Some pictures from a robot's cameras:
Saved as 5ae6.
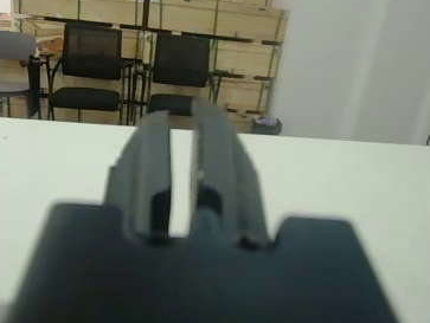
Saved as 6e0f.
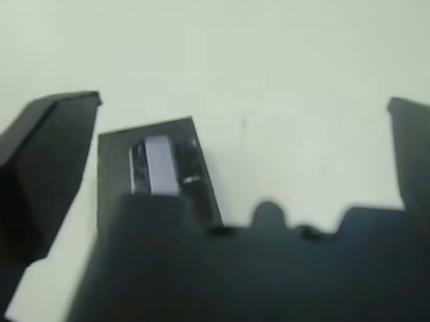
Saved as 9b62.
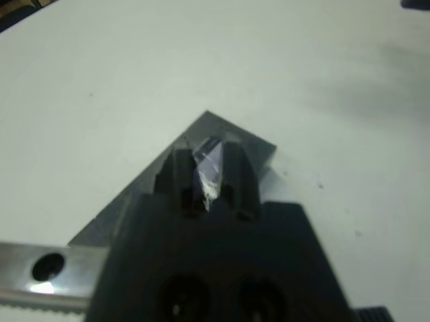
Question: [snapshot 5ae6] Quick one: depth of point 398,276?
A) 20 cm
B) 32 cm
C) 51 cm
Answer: B) 32 cm

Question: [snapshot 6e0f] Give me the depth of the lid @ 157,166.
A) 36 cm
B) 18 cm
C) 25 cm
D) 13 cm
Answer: B) 18 cm

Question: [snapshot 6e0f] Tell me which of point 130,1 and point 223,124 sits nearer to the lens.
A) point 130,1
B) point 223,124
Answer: B) point 223,124

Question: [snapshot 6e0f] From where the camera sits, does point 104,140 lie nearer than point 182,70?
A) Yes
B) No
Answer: A) Yes

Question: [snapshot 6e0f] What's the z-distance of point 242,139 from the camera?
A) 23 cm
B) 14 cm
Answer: A) 23 cm

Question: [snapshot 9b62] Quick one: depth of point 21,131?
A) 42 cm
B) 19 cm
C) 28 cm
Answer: B) 19 cm

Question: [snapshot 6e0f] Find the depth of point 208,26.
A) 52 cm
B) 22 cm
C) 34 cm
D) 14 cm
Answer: C) 34 cm

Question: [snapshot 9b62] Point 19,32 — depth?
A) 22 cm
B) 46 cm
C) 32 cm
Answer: C) 32 cm

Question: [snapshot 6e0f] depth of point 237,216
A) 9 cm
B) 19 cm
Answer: B) 19 cm

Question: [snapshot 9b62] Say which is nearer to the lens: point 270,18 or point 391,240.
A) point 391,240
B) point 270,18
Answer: A) point 391,240

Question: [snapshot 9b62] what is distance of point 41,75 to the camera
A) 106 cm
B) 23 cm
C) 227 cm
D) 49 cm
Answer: B) 23 cm

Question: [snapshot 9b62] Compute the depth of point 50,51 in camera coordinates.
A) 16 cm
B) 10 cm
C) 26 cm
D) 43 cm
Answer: C) 26 cm

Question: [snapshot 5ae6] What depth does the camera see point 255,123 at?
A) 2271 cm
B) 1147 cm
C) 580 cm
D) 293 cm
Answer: D) 293 cm

